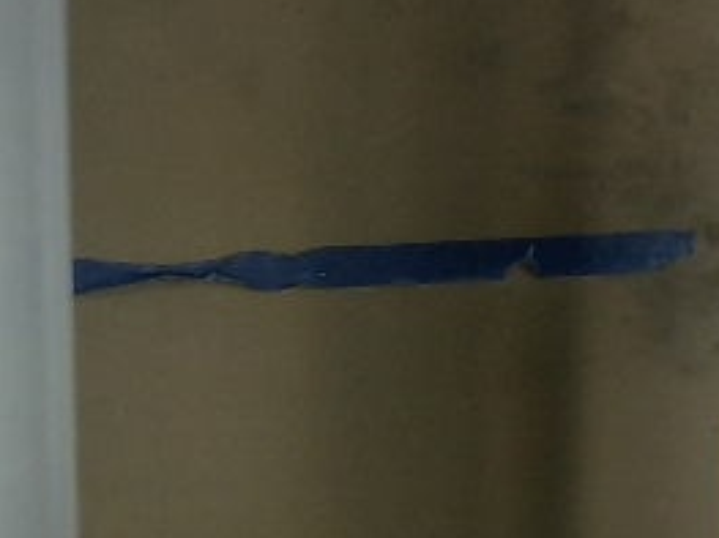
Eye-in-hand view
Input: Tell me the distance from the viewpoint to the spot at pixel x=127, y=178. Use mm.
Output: From the viewpoint of this photo, the spot at pixel x=127, y=178 is 303 mm away.
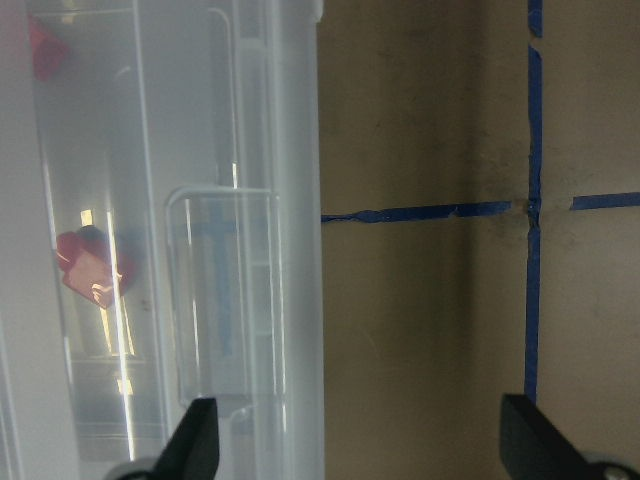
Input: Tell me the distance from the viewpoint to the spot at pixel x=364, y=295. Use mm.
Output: From the viewpoint of this photo, the spot at pixel x=364, y=295 is 360 mm away.
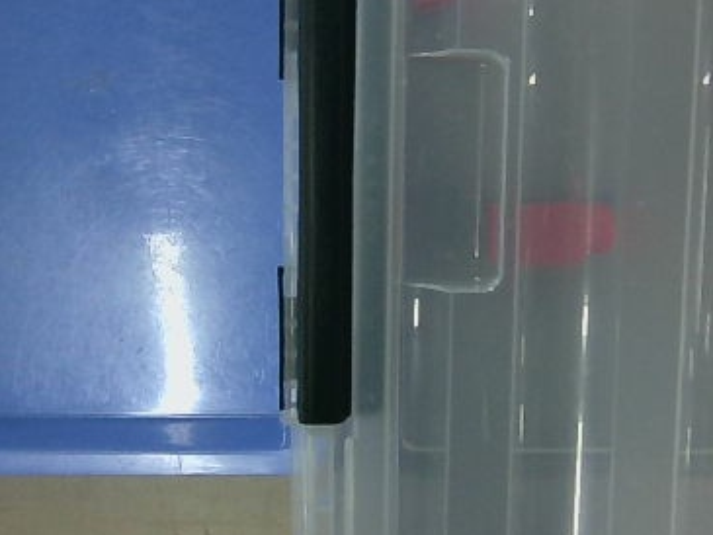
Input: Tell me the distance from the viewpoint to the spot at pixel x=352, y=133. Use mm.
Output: From the viewpoint of this photo, the spot at pixel x=352, y=133 is 318 mm away.
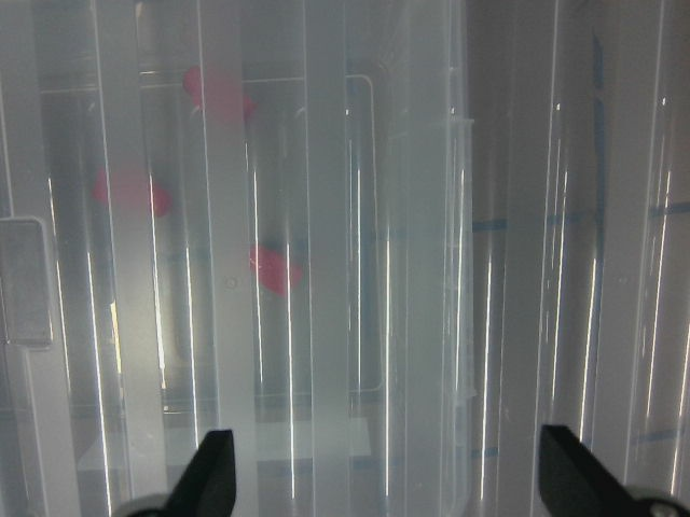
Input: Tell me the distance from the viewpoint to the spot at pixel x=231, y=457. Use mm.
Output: From the viewpoint of this photo, the spot at pixel x=231, y=457 is 142 mm away.
